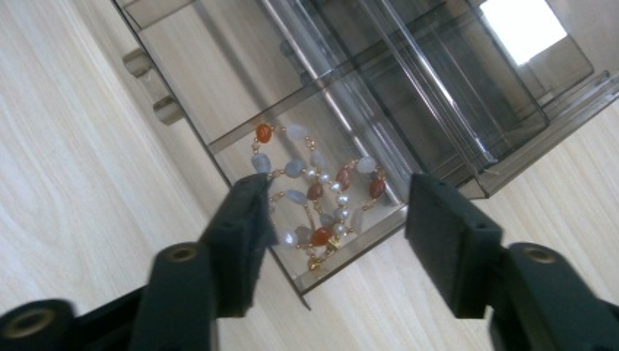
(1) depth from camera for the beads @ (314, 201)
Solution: Approx. 15.1 centimeters.
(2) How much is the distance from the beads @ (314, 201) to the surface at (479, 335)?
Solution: Approx. 17.6 centimeters.
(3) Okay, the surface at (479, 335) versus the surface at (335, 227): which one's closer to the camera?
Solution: The surface at (335, 227).
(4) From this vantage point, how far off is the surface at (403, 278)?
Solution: Approx. 22.5 centimeters.
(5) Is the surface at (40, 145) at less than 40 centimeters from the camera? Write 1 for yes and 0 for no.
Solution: 1
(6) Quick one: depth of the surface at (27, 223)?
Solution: Approx. 19.7 centimeters.
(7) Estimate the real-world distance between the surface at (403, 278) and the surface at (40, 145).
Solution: Approx. 25.9 centimeters.
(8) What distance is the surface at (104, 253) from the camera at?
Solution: Approx. 20.0 centimeters.
